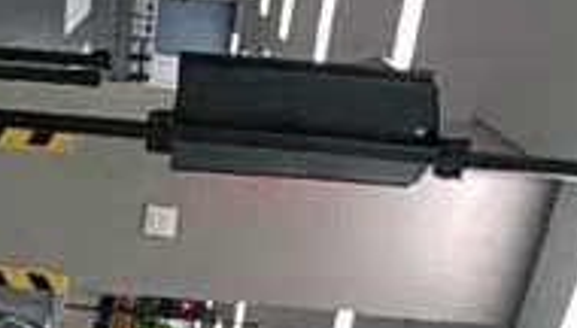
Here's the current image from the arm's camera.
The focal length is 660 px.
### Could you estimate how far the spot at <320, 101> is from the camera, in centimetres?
174.3

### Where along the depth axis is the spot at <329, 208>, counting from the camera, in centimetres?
256.9

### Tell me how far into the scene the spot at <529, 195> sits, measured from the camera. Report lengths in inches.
105.2

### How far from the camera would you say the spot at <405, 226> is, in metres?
2.639

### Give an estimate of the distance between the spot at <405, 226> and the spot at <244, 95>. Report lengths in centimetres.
116.5

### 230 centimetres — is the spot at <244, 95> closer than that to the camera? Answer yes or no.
Yes.

